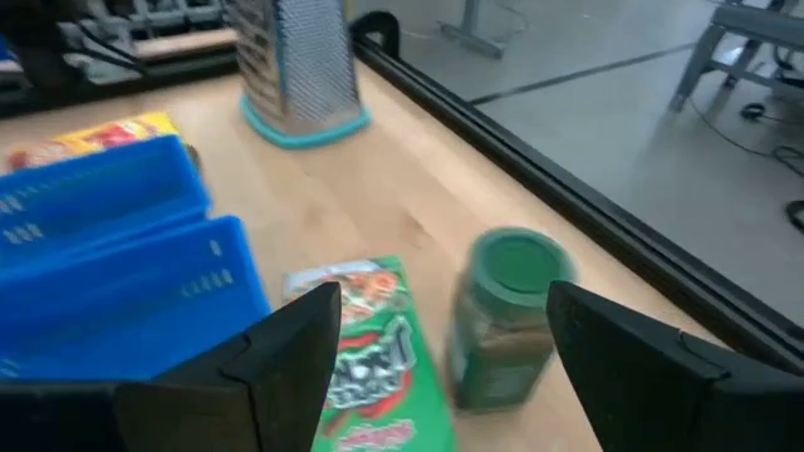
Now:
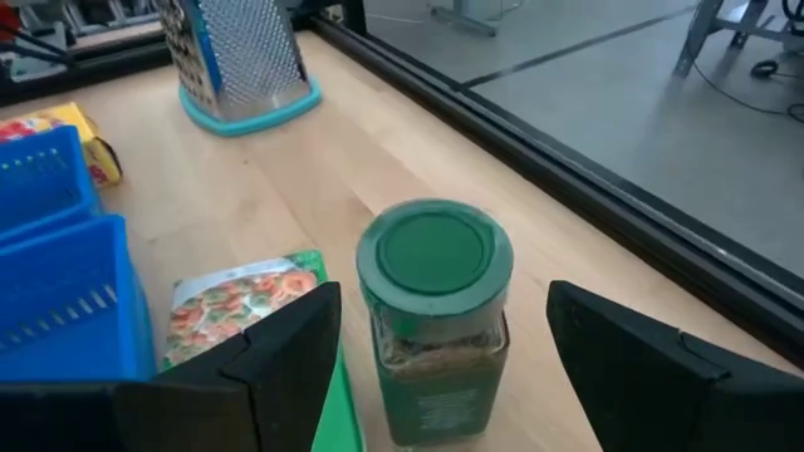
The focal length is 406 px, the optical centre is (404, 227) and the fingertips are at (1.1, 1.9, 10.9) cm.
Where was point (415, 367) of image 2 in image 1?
[498, 344]
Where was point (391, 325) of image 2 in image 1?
[487, 313]
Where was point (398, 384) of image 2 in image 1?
[482, 357]
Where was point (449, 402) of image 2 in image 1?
[511, 374]
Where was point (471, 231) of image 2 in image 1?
[546, 252]
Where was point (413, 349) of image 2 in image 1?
[500, 331]
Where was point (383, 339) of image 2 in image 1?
[479, 322]
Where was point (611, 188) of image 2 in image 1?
[622, 221]
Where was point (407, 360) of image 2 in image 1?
[494, 338]
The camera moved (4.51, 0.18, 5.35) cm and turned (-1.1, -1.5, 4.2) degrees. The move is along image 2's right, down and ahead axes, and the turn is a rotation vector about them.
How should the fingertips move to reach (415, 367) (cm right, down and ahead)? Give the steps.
Same point in image 1: (498, 344)
Lens distortion: small
Corrected for the turn = (498, 344) rotated by (1.1, 1.5, -4.2) degrees = (517, 329)
Disparity in x = 517 - 415 = 102 px
Pixels from centre = 517 - 404 = 113 px
Depth = (focal length · move right - pixels from centre · move ahead) / disparity = (406 · 4.51 - 113 · 5.35) / 102 = (1831.06 - 604.55) / 102 = 1226.51 / 102 = 12.0 cm
Right of the camera = (x - centre x) · depth / focal length = (415 - 404) · 12.0 / 406 = 0.3 cm
Down from the camera = (y - centre y) · depth / focal length = (367 - 227) · 12.0 / 406 = 4.1 cm
Offset = (right, down, depth) - fingertips = (0.3, 4.1, 12.0) - (1.1, 1.9, 10.9) = (-0.8, 2.2, 1.1) cm
Between the fingers? no
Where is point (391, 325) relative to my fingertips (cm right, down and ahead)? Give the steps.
Same point in image 1: (487, 313)
Lens distortion: small
Corrected for the turn = (487, 313) rotated by (1.1, 1.5, -4.2) degrees = (504, 299)
Disparity in x = 504 - 391 = 113 px
Pixels from centre = 504 - 404 = 100 px
Depth = (focal length · move right - pixels from centre · move ahead) / disparity = (406 · 4.51 - 100 · 5.35) / 113 = (1831.06 - 535) / 113 = 1296.06 / 113 = 11.5 cm
Right of the camera = (x - centre x) · depth / focal length = (391 - 404) · 11.5 / 406 = -0.4 cm
Down from the camera = (y - centre y) · depth / focal length = (325 - 227) · 11.5 / 406 = 2.8 cm
Offset = (right, down, depth) - fingertips = (-0.4, 2.8, 11.5) - (1.1, 1.9, 10.9) = (-1.5, 0.9, 0.6) cm
Between the fingers? maybe
